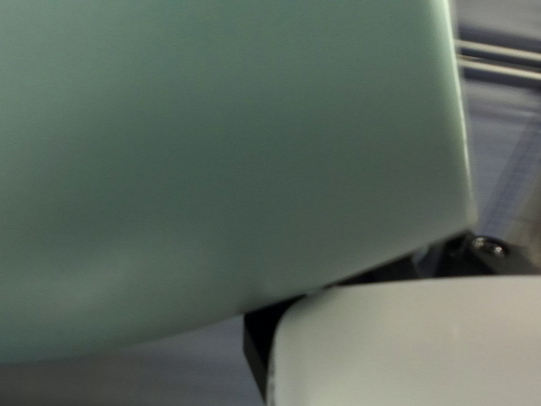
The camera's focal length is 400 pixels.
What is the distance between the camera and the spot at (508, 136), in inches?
21.4 in, roughly.
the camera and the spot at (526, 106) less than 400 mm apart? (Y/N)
N
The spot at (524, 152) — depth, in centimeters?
55.6 cm from the camera.
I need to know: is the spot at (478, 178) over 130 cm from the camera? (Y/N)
N
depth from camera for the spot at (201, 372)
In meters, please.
That's 0.640 m.
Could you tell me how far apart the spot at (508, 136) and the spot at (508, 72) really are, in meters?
0.080 m
